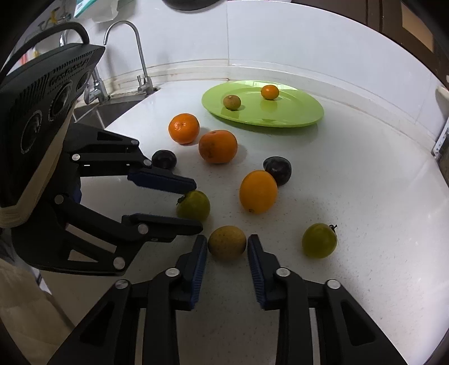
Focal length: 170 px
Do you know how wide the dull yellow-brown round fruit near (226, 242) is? 26 millimetres
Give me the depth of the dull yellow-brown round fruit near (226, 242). 109 millimetres
